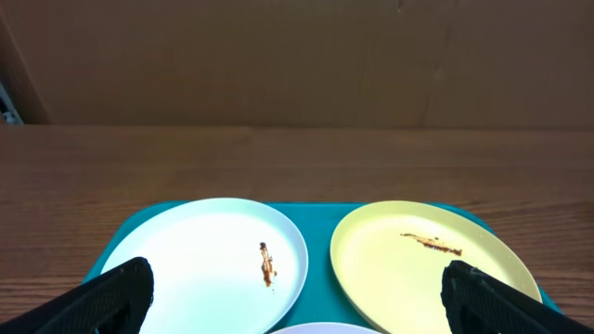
Break down the path from the hand to the teal tray at pixel (322, 305) into its three gripper-frame parts. (Unit: centimeters)
right by 2.2, down by 15.2, forward by 11.3
Does reaching the pale yellow-green plate at pixel (388, 269) mean moving the hand left or right?
right
Still short of the pale yellow-green plate at pixel (388, 269) after the jaws advance 20 cm straight ahead?
no
